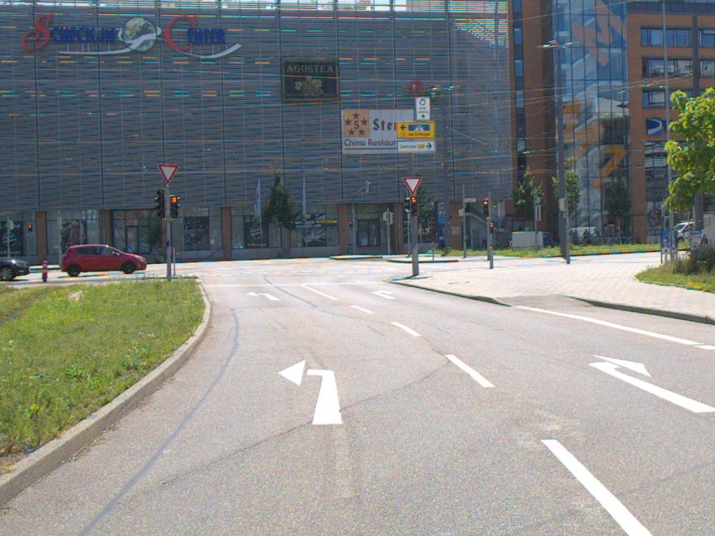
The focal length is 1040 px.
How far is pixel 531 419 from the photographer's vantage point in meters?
8.95

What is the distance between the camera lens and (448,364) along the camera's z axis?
13.1 meters

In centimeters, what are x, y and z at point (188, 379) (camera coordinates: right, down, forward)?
(-187, 119, 1190)

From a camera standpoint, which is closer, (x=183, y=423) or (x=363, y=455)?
(x=363, y=455)

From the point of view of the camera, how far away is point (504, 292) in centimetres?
2872

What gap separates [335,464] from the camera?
7.33 metres

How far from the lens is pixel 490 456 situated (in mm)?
7343

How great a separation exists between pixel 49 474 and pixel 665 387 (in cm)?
612

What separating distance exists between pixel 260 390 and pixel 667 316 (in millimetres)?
11522

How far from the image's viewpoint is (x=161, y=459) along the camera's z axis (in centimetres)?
763

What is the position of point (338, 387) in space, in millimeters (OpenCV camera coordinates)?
(-200, 1217, 11228)

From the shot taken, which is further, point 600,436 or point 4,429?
point 4,429

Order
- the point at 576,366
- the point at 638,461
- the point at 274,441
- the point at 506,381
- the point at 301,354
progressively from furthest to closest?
the point at 301,354 → the point at 576,366 → the point at 506,381 → the point at 274,441 → the point at 638,461

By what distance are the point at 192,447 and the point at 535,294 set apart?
20.1 metres

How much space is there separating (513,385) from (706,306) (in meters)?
11.0

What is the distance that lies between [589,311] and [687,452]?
15.1 metres

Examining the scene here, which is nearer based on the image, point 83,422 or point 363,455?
point 363,455

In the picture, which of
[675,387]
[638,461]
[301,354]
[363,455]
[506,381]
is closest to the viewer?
[638,461]

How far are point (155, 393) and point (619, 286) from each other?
19.3 meters

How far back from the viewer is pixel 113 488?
6787 mm

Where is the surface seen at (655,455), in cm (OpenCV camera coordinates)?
(209, 126, 718)

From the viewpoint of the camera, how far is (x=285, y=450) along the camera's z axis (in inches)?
309

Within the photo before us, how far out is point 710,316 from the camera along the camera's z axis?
726 inches
